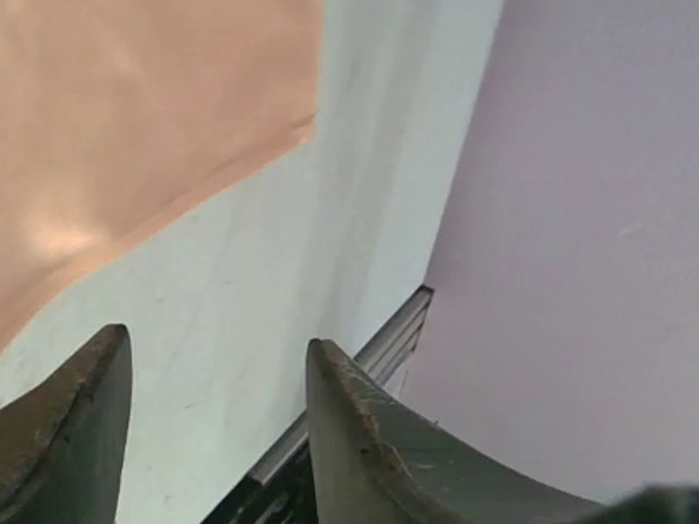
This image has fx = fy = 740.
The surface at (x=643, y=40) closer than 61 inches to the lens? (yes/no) yes
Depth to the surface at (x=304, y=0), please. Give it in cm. 30.9 centimeters
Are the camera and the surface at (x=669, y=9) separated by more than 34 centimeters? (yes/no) yes
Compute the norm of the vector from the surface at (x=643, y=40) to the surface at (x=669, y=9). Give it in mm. 30 millimeters
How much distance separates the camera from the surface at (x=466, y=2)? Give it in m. 0.553 meters
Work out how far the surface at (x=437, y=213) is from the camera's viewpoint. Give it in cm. 73.3 centimeters
